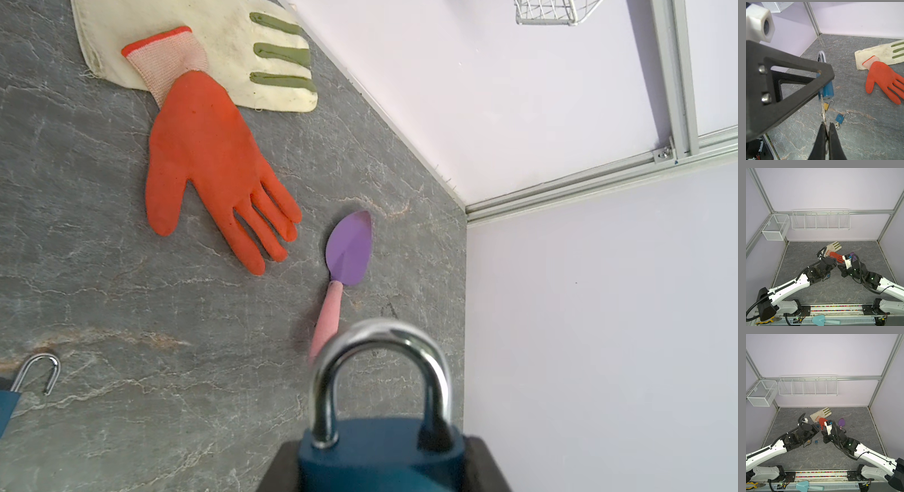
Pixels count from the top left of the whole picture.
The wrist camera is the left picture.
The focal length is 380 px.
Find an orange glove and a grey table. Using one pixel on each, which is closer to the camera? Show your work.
Orange glove: at (211, 160), depth: about 34.3 cm
Grey table: at (1, 207), depth: about 24.4 cm
Comparison: 24.4 < 34.3
Closer to the camera: grey table
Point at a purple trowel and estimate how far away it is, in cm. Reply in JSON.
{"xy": [350, 251], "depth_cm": 49.0}
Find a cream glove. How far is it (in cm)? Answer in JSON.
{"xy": [177, 3], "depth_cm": 35.5}
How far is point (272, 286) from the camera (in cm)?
39.6
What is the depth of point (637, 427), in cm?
56.1
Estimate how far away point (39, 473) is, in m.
0.235
